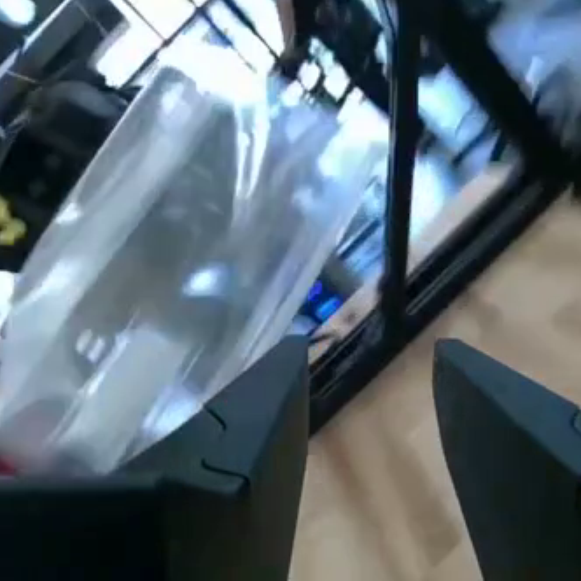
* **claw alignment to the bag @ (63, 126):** 14.9 cm to the left / 2.5 cm up
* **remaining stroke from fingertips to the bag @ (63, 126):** 20.7 cm
